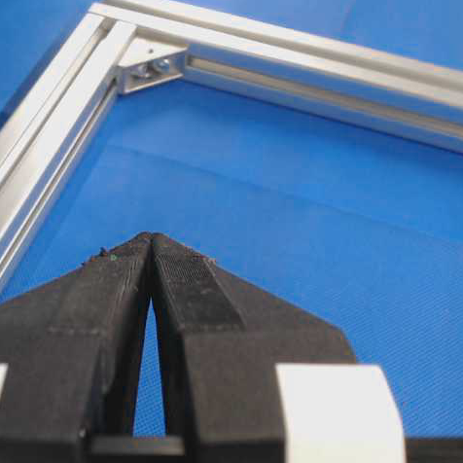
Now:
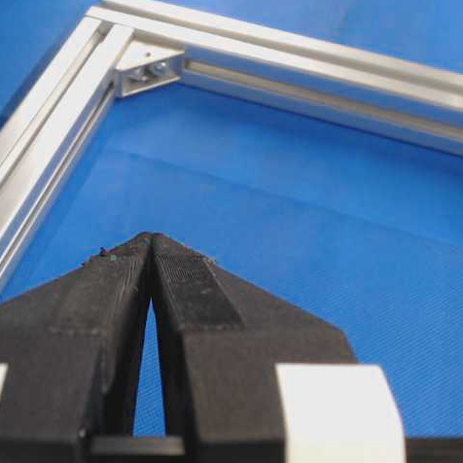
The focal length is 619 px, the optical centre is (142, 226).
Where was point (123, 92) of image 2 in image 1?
[125, 89]
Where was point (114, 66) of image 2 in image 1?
[116, 63]
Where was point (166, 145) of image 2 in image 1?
[168, 143]
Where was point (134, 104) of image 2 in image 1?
[137, 101]
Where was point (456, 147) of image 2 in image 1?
[459, 145]
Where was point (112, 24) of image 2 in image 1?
[114, 21]
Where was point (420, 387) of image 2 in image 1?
[422, 386]
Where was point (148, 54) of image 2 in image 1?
[150, 51]
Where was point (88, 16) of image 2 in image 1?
[89, 12]
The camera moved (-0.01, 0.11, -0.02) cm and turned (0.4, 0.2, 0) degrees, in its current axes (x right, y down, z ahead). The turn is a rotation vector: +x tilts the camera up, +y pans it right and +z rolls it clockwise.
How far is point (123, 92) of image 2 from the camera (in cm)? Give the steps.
Match in image 1: (125, 89)
Lens distortion: small
Without the rotation = (125, 89) rotated by (-0.4, -0.2, 0) degrees = (123, 94)
Disparity in y = 94 − 92 = 2 px, too small to triangulate
Depth by eye ≈ 29.0 cm
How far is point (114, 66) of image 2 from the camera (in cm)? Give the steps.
Match in image 1: (116, 63)
Lens distortion: small
Without the rotation = (116, 63) rotated by (-0.4, -0.2, 0) degrees = (114, 68)
Disparity in y = 68 − 66 = 2 px, too small to triangulate
Depth by eye ≈ 28.3 cm
